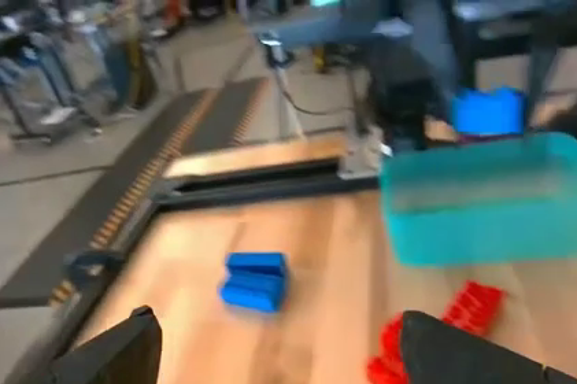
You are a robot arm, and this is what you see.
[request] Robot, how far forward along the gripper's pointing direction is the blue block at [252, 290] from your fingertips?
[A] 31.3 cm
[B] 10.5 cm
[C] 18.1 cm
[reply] A
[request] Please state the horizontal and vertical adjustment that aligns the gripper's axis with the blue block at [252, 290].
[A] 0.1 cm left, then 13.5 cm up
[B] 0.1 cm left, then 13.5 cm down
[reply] B
